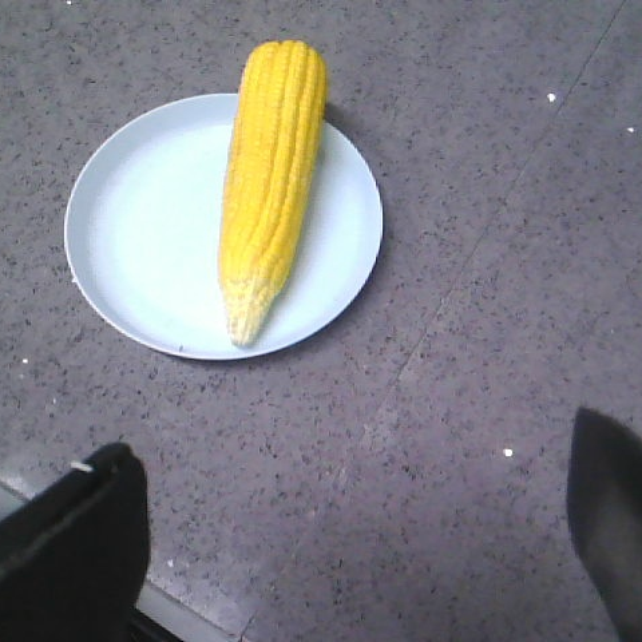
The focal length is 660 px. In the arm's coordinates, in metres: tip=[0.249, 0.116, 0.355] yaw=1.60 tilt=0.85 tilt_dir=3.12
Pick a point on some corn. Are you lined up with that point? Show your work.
Corn: pixel (284, 79)
Where the gripper would land if it went straight down: (341, 596)
Gap right in the image ≈ -0.033 m
Gap up in the image ≈ 0.267 m
Image right, in the arm's axes = (cos(yaw), sin(yaw)) = (cos(1.60), sin(1.60)) = (-0.029, 1.000)
Image up, in the arm's axes = (-sin(yaw), cos(yaw)) = (-1.000, -0.029)
Move = gap right · image right + gap up · image up = -0.033 · (-0.029, 1.000) + 0.267 · (-1.000, -0.029) = (-0.266, -0.041) m
Goal = tip + move = (0.249, 0.116) + (-0.266, -0.041) = (-0.017, 0.075) m
Distance to move = √((-0.266)² + (-0.041)²) = 0.269 m
Lined up (within 0.02 m)? 0.269 ≥ 0.02, so no
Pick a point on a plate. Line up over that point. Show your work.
Plate: pixel (145, 201)
Where the gripper would land if it went straight down: (341, 596)
Gap right in the image ≈ -0.122 m
Gap up in the image ≈ 0.226 m
Image right, in the arm's axes = (cos(yaw), sin(yaw)) = (cos(1.60), sin(1.60)) = (-0.029, 1.000)
Image up, in the arm's axes = (-sin(yaw), cos(yaw)) = (-1.000, -0.029)
Move = gap right · image right + gap up · image up = -0.122 · (-0.029, 1.000) + 0.226 · (-1.000, -0.029) = (-0.222, -0.129) m
Goal = tip + move = (0.249, 0.116) + (-0.222, -0.129) = (0.027, -0.013) m
Distance to move = √((-0.222)² + (-0.129)²) = 0.257 m
Lined up before the move (within 0.02 m)? 0.257 ≥ 0.02, so no
